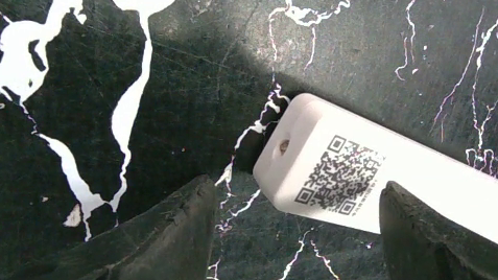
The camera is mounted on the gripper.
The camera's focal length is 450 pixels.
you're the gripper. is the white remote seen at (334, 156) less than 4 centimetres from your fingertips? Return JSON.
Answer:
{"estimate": true}
